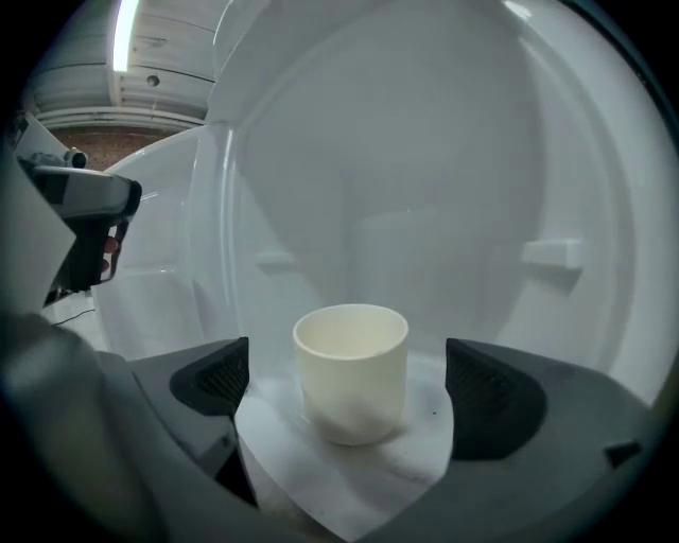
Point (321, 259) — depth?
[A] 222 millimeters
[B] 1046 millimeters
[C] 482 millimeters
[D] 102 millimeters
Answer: A
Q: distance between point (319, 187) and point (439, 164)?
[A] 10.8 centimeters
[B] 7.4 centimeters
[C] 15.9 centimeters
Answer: C
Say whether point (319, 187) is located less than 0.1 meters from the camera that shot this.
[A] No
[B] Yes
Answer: A
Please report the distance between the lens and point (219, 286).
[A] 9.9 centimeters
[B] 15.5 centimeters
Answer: B
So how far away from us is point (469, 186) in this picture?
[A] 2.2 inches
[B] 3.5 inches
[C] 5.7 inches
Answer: C
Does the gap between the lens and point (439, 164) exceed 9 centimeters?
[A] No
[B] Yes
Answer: B
